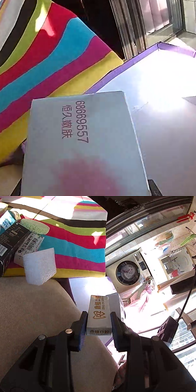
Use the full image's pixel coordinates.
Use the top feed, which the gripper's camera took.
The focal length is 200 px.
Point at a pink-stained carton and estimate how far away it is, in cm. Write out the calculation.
Position in the image: (85, 161)
Opposite edges: (22, 170), (142, 158)
Size in the image = √((142 - 22)² + (170 - 158)²) = 121 px
True size ≈ 6.7 cm
Depth = focal length × true size / size in the image = 200 × 6.7 / 121 = 11.1 cm
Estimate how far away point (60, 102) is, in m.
0.14
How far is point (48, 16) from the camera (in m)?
0.34
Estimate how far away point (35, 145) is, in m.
0.12
